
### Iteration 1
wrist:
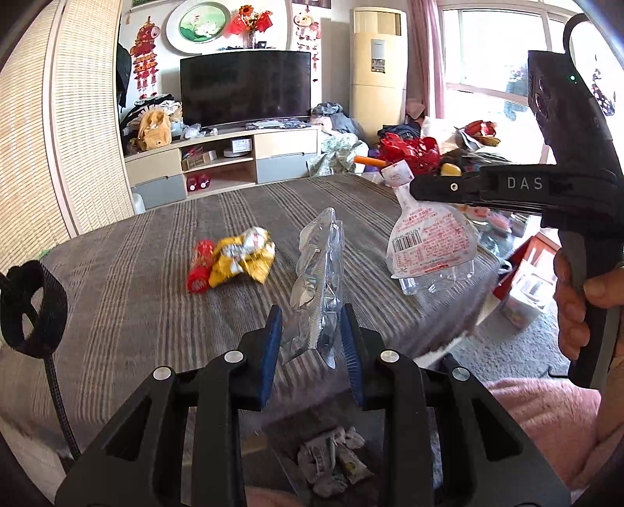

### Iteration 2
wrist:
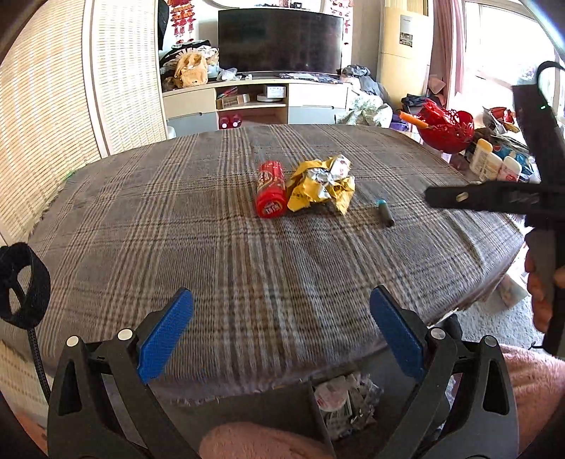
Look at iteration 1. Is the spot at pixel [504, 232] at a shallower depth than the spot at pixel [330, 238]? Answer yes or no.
No.
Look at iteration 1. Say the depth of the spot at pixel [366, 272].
Approx. 12.7 inches.
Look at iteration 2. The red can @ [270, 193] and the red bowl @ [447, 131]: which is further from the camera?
The red bowl.
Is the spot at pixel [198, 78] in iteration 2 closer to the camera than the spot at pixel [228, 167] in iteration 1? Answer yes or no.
Yes.
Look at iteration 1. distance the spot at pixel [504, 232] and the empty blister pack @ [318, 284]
Approx. 22.1 inches.
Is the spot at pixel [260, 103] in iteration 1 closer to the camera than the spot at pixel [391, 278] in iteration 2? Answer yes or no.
No.
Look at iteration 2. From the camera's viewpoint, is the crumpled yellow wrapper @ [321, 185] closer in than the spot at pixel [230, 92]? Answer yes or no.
Yes.
